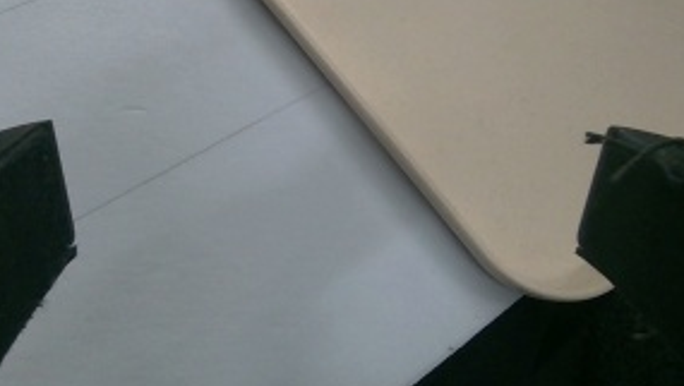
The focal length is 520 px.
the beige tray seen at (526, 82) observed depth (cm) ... 22.7
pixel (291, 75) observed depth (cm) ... 20.7
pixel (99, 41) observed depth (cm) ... 19.4
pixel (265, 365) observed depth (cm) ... 16.2
